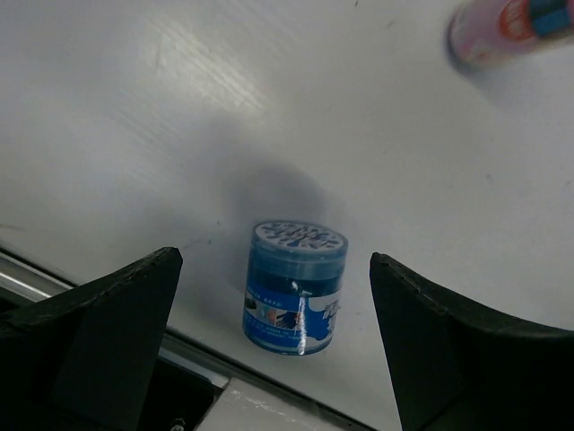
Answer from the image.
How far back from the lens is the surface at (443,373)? 7.9 cm
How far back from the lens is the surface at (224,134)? 24.1 cm
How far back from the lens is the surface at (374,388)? 32.1 cm
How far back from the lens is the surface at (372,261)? 14.8 cm
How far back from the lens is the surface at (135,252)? 25.1 cm
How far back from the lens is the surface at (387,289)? 12.4 cm
